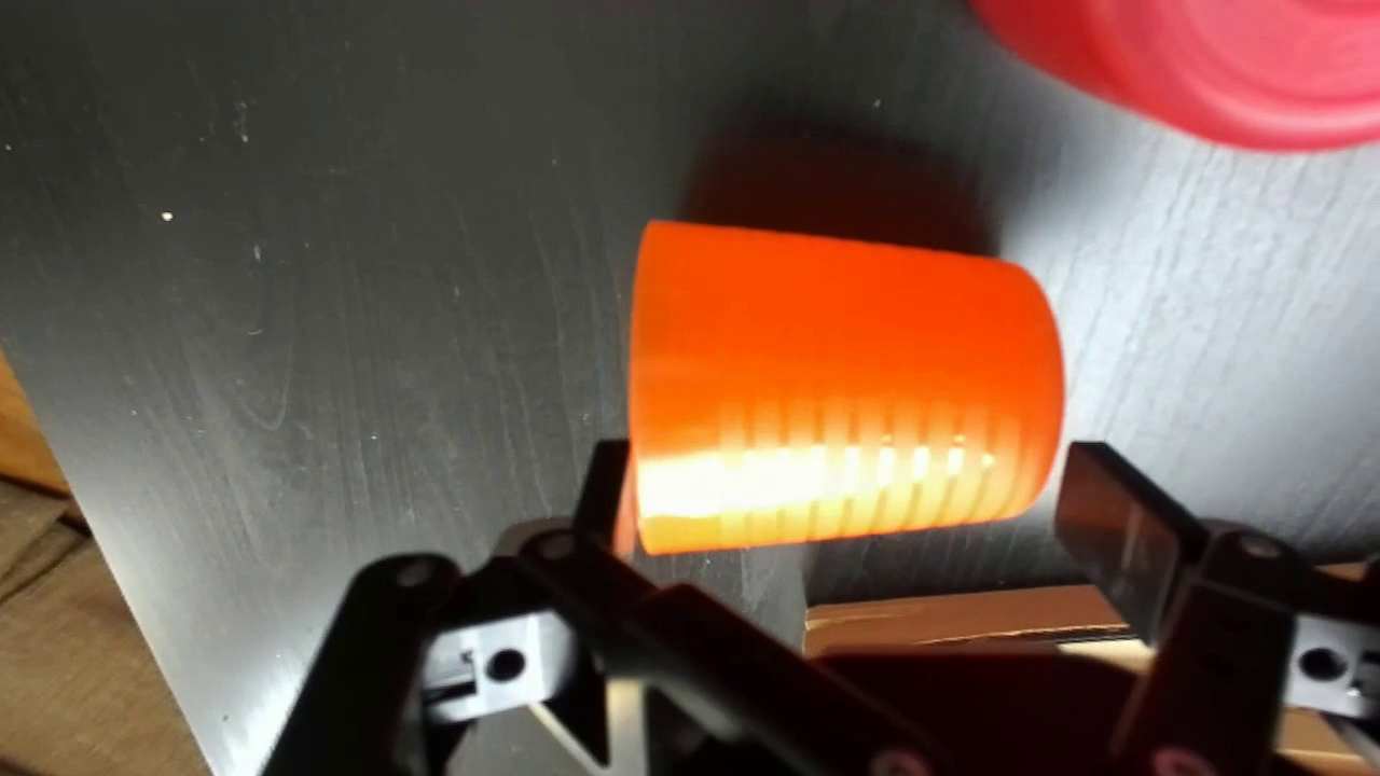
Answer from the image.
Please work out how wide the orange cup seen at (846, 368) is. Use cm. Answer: The real width of the orange cup seen at (846, 368) is roughly 8.5 cm.
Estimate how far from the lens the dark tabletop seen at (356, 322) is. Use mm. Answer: The depth of the dark tabletop seen at (356, 322) is 244 mm.
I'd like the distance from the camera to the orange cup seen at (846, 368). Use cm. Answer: The distance from the camera to the orange cup seen at (846, 368) is 14.3 cm.
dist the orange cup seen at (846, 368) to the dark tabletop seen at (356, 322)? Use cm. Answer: The distance of the orange cup seen at (846, 368) from the dark tabletop seen at (356, 322) is about 16.7 cm.
